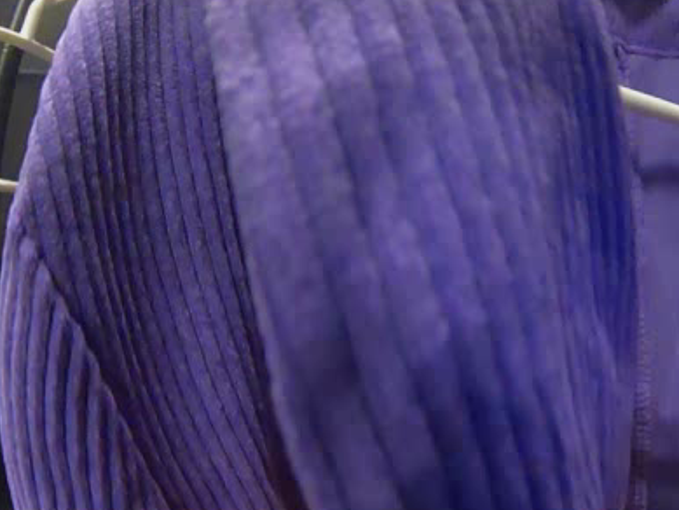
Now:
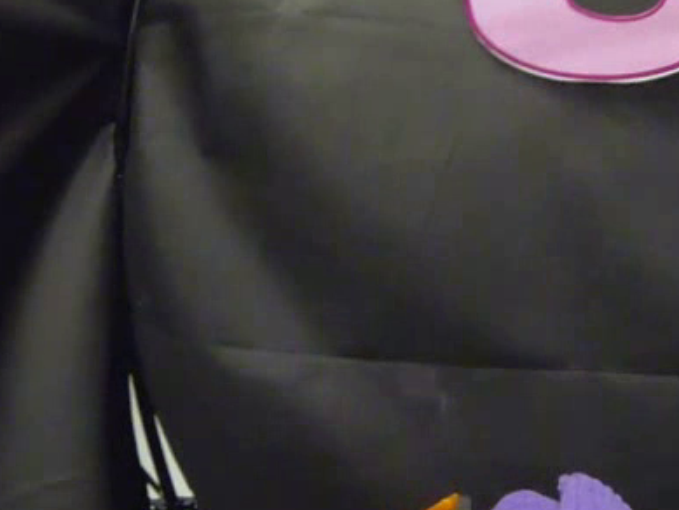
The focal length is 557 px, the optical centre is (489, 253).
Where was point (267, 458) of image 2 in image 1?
out of view
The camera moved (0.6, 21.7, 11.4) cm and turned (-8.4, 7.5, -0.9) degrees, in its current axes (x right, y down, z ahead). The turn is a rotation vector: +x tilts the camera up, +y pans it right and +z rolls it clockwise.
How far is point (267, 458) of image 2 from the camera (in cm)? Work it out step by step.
In image 1: out of view, so can't triangulate
Estimated depth: about 49.5 cm
